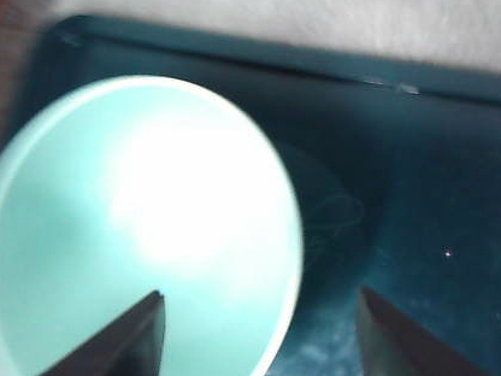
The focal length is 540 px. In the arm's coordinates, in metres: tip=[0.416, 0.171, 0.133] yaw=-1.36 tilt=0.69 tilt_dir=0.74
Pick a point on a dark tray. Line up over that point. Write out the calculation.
Dark tray: at (466, 193)
Where the gripper would land: (350, 302)
Gap right in the picture ≈ 0.043 m
Gap up in the picture ≈ 0.040 m
Picture right, in the arm's axes = (cos(yaw), sin(yaw)) = (cos(-1.36), sin(-1.36)) = (0.209, -0.978)
Picture up, in the arm's axes = (-sin(yaw), cos(yaw)) = (0.978, 0.209)
Move = gap right × picture right + gap up × picture up = 0.043 × (0.209, -0.978) + 0.040 × (0.978, 0.209) = (0.048, -0.034) m
Target = tip + move = (0.416, 0.171) + (0.048, -0.034) = (0.464, 0.137) m
Distance to move = √(0.048² + (-0.034)²) = 0.059 m
Lined up to begin with (within 0.02 m)? 0.059 ≥ 0.02, so no
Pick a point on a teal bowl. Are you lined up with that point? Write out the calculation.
Teal bowl: at (140, 187)
Where the gripper would land: (350, 302)
Gap right in the picture ≈ -0.087 m
Gap up in the picture ≈ 0.046 m
Picture right, in the arm's axes = (cos(yaw), sin(yaw)) = (cos(-1.36), sin(-1.36)) = (0.209, -0.978)
Picture up, in the arm's axes = (-sin(yaw), cos(yaw)) = (0.978, 0.209)
Move = gap right × picture right + gap up × picture up = -0.087 × (0.209, -0.978) + 0.046 × (0.978, 0.209) = (0.027, 0.095) m
Target = tip + move = (0.416, 0.171) + (0.027, 0.095) = (0.443, 0.266) m
Distance to move = √(0.027² + 0.095²) = 0.099 m
Lined up (within 0.02 m)? 0.099 ≥ 0.02, so no
